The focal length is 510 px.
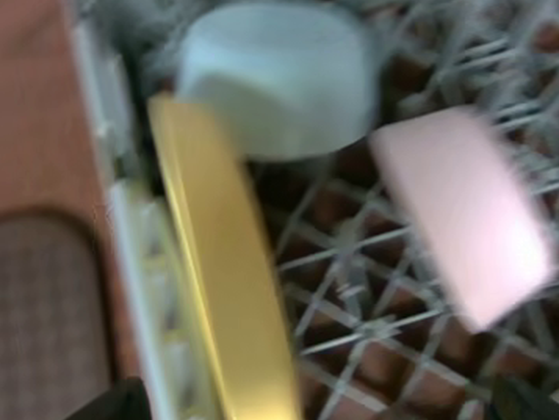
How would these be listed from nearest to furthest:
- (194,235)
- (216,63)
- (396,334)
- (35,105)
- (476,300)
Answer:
(194,235)
(476,300)
(216,63)
(396,334)
(35,105)

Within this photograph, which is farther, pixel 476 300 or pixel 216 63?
pixel 216 63

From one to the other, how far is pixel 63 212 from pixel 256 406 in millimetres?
246

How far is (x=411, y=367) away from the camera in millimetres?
315

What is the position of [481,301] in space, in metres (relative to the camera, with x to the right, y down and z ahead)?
(0.090, 0.041, 0.220)

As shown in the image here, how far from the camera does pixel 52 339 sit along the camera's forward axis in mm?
343

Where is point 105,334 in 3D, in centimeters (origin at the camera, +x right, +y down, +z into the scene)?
(-11.5, 8.3, 34.2)

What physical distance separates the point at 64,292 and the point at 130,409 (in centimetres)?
29.1

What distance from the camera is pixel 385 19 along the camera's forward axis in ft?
1.185

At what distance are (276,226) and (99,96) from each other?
132 millimetres

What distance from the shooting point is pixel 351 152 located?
349 mm

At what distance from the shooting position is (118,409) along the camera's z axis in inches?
3.15

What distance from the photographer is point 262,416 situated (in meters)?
0.178

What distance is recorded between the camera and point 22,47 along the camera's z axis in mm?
401

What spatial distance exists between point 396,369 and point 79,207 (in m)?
0.244

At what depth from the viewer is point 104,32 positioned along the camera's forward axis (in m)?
0.313

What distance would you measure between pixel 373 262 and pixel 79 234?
0.664 ft

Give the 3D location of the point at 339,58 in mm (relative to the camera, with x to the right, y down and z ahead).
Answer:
(30, -76, 257)

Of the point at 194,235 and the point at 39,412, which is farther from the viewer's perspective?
the point at 39,412

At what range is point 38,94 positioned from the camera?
391 mm

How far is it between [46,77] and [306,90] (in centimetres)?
23.9

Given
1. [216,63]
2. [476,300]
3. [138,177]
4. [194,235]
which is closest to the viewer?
[194,235]

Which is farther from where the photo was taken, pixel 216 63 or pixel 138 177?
pixel 138 177
